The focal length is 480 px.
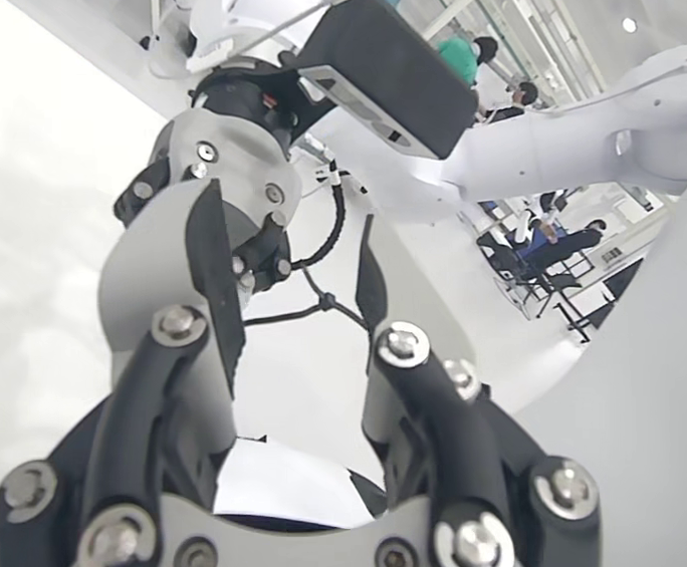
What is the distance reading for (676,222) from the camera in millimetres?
382

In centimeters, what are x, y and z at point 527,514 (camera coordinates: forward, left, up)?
(7.5, -2.6, -3.3)

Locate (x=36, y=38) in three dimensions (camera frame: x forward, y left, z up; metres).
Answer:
(0.508, 0.370, 0.294)

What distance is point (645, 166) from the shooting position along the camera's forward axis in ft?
1.50

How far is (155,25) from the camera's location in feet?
6.76

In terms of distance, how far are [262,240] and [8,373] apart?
225 mm

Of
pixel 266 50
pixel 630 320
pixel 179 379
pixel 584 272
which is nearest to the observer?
pixel 179 379

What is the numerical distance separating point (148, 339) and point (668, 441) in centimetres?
37.9

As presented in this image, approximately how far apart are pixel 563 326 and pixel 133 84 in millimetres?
5107

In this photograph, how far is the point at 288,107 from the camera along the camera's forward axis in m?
0.25

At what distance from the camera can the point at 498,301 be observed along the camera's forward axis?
4.57 metres

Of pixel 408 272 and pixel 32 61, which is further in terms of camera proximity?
pixel 32 61

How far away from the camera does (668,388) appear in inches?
13.91

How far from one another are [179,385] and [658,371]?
383 millimetres

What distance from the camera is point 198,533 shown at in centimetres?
6.2

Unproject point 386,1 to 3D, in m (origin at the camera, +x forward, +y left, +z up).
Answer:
(0.159, -0.016, 0.099)

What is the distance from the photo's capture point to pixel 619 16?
5.29 meters

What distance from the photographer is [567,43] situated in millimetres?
5511

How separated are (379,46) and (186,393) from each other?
0.452ft

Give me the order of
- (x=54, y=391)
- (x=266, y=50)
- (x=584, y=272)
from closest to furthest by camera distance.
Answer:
1. (x=266, y=50)
2. (x=54, y=391)
3. (x=584, y=272)

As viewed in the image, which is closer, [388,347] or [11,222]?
[388,347]

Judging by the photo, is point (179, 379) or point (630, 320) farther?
point (630, 320)

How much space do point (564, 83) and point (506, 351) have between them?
3.74m
